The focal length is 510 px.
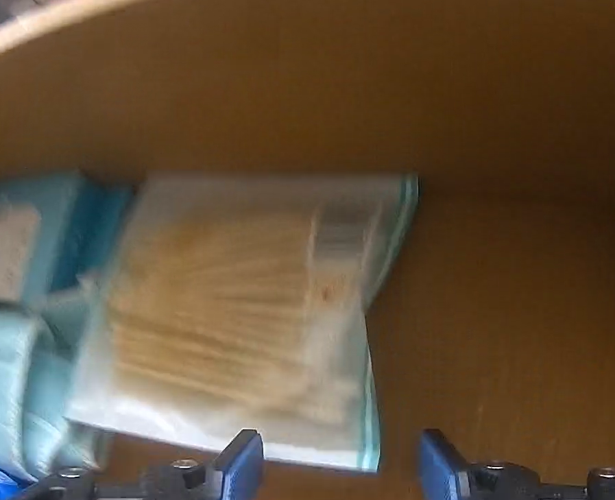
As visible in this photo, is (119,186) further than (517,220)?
Yes

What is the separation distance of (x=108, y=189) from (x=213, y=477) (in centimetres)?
17.9

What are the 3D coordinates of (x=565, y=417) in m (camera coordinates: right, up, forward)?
(0.084, -0.053, 0.146)

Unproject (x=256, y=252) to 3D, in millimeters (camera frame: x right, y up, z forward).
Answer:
(-19, -1, 197)

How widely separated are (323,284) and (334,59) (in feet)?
0.257

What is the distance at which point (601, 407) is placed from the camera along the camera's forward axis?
5.66 inches

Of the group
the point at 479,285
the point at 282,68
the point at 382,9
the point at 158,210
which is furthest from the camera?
the point at 158,210

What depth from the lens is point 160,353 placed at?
0.625 ft

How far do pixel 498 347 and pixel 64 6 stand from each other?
18.8 cm

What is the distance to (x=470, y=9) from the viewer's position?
115 mm

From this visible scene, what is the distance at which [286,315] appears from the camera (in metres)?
0.182

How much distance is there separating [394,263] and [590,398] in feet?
0.278

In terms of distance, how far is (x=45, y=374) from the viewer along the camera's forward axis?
0.632 feet

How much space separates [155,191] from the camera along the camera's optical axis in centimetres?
22.3

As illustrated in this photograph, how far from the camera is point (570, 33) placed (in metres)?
0.111

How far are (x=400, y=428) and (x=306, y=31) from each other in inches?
5.05

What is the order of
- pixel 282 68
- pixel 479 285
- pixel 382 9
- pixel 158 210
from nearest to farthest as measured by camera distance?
pixel 382 9 < pixel 282 68 < pixel 479 285 < pixel 158 210

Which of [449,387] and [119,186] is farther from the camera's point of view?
[119,186]

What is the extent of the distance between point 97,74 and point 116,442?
14.8 centimetres

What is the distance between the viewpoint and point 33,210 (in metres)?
0.238

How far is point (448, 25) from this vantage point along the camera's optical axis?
4.82 inches

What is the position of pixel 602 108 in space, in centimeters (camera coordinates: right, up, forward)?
(8.6, 4.5, 13.1)

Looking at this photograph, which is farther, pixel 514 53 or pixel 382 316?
pixel 382 316
